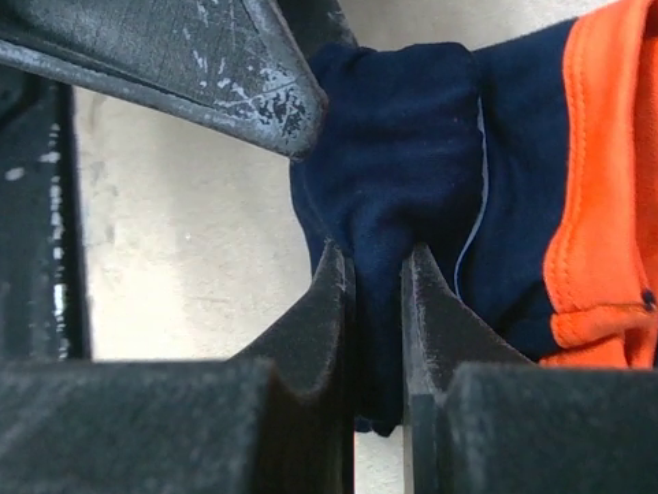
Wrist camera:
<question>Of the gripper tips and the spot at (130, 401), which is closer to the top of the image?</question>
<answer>the gripper tips</answer>
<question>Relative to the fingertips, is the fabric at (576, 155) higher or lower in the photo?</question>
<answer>higher</answer>
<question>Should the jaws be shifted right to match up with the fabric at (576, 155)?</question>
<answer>yes</answer>
